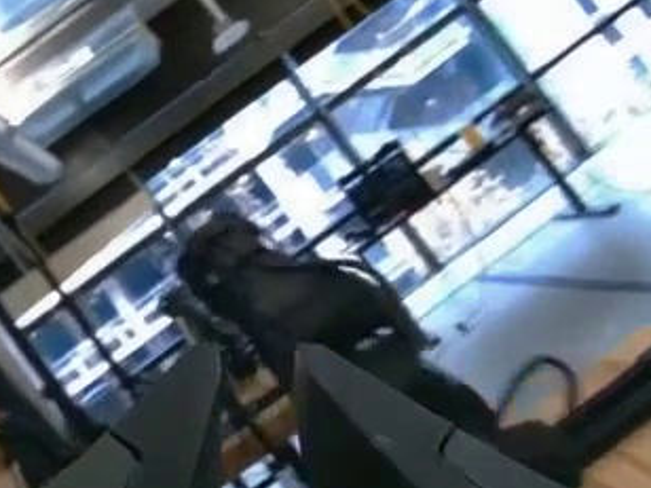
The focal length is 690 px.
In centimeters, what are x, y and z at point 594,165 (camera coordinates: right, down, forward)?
(172.2, -50.8, 483.2)

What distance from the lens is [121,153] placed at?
439.0 cm

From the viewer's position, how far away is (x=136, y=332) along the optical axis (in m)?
4.330

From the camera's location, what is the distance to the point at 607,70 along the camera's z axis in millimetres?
4841

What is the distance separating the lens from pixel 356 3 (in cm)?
466.6

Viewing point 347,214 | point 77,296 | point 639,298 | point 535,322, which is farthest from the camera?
point 347,214

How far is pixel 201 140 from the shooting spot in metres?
4.558

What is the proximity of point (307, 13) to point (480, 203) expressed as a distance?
5.618 feet

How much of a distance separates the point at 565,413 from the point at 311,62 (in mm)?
4111

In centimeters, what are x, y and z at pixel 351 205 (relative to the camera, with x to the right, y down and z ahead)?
(15.5, -25.4, 470.2)

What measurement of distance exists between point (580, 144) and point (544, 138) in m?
0.226

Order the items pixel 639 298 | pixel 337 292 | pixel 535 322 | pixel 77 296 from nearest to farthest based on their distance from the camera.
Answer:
1. pixel 337 292
2. pixel 639 298
3. pixel 535 322
4. pixel 77 296

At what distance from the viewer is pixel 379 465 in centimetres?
7.5

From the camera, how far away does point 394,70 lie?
4.773m

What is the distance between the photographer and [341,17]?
4673 millimetres

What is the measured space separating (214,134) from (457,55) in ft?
5.630

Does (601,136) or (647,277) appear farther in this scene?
(601,136)

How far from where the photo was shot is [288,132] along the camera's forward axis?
15.293 ft

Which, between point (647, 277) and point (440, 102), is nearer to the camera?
point (647, 277)

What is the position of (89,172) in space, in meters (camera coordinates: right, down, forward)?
(-1.552, -0.476, 4.346)

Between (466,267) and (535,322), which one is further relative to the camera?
(466,267)

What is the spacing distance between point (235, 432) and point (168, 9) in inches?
137.62

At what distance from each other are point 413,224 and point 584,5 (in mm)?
1785
